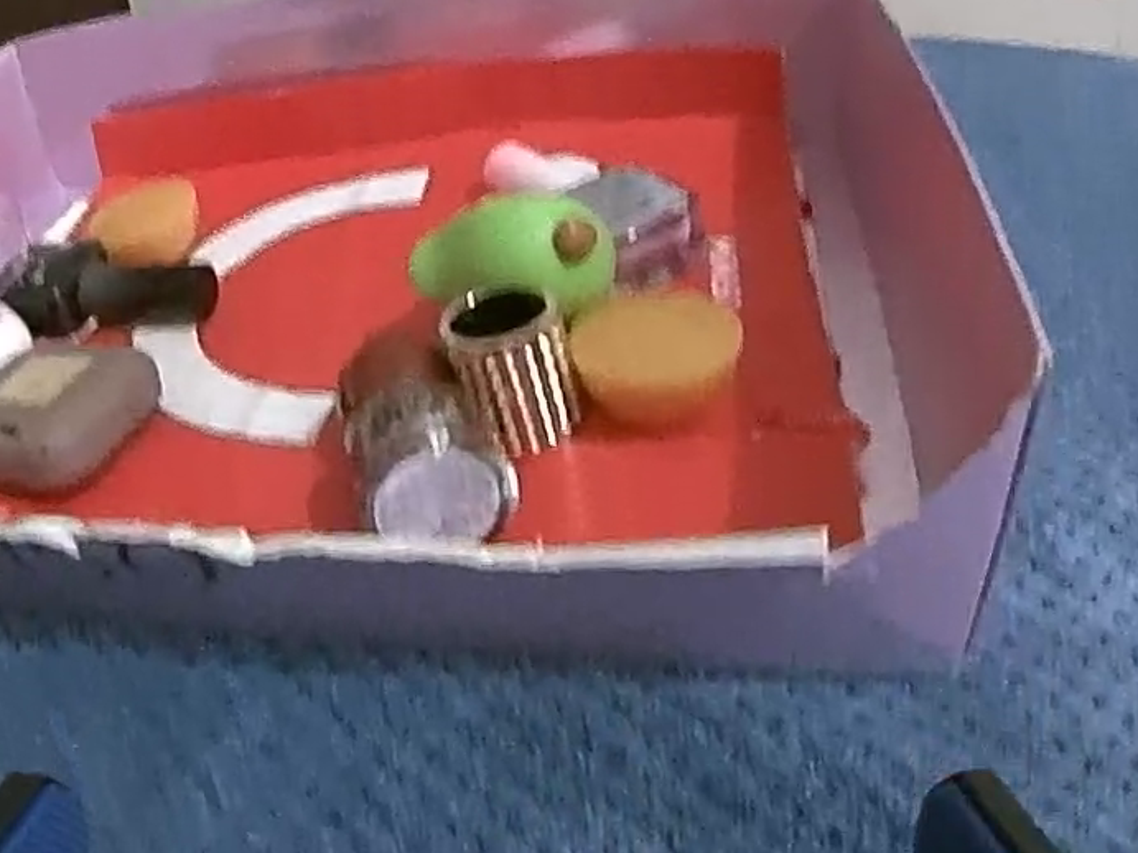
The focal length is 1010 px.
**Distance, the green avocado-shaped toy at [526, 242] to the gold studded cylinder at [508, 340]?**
1.2 inches

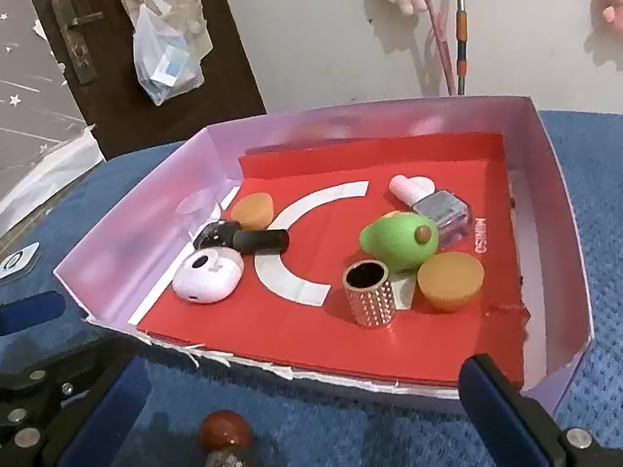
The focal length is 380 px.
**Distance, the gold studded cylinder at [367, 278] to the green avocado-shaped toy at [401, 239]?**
1.1 inches

